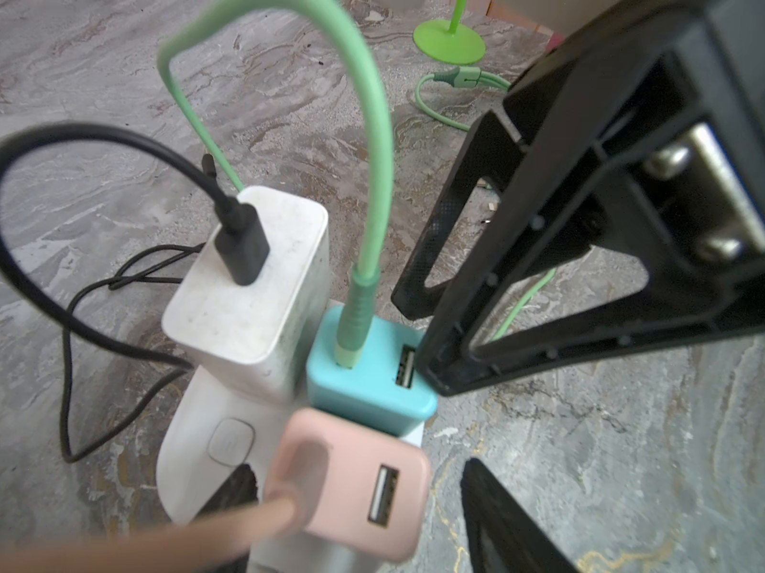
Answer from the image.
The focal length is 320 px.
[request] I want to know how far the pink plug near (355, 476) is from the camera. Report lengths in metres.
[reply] 0.083 m.
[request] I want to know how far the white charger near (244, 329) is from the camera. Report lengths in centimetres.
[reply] 8.7 cm.
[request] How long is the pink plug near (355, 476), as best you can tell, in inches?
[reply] 1.6 in.
